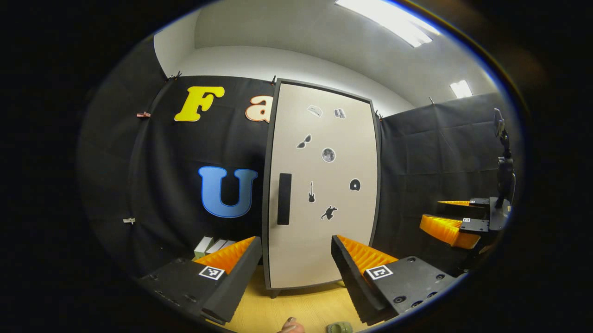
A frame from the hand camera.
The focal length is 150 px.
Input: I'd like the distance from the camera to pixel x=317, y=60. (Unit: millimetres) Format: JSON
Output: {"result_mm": 1352}
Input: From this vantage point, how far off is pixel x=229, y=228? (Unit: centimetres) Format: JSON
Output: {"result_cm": 70.7}
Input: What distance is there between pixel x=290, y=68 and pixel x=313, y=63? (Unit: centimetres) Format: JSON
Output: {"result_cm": 40.6}
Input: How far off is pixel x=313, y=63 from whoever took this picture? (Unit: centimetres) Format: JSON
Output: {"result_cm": 131.3}
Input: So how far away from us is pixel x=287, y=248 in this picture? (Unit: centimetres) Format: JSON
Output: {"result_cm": 37.1}
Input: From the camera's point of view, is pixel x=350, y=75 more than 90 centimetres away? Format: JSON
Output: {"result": true}
